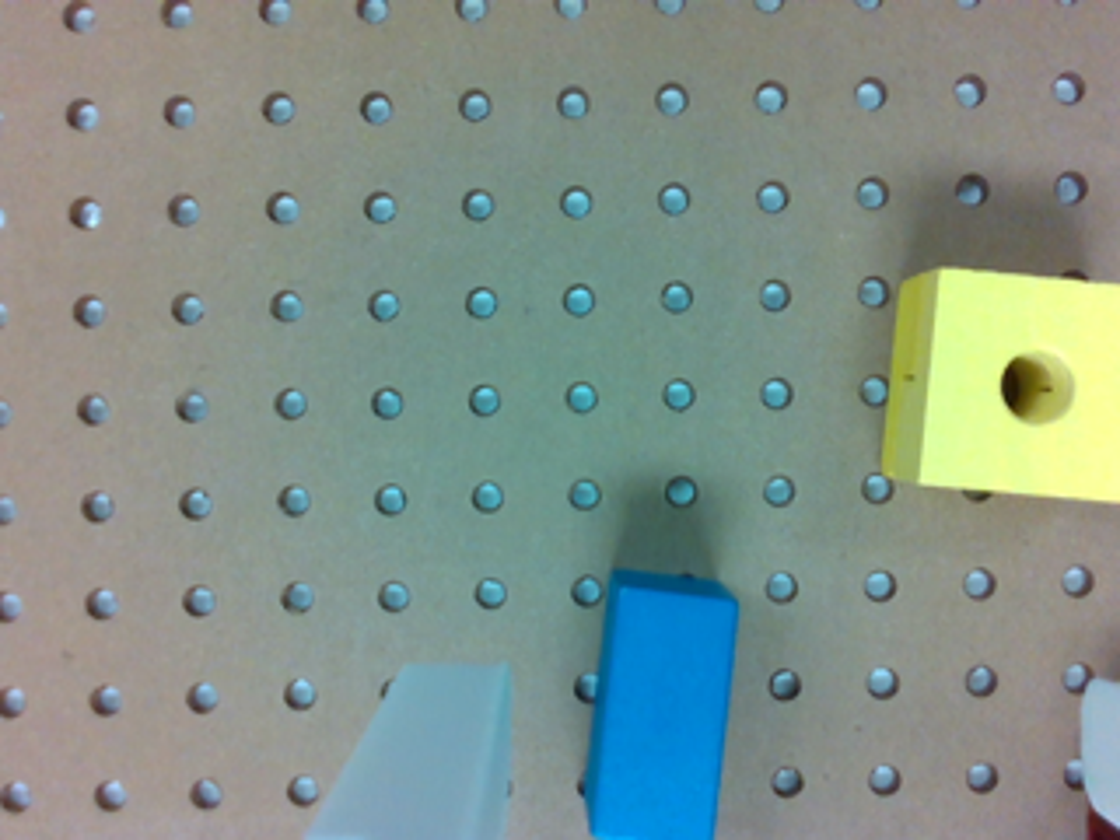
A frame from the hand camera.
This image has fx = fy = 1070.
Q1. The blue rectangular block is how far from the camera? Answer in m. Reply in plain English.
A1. The depth is 0.249 meters.

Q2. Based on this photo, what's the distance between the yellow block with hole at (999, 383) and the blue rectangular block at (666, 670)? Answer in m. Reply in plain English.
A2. I get 0.101 meters.

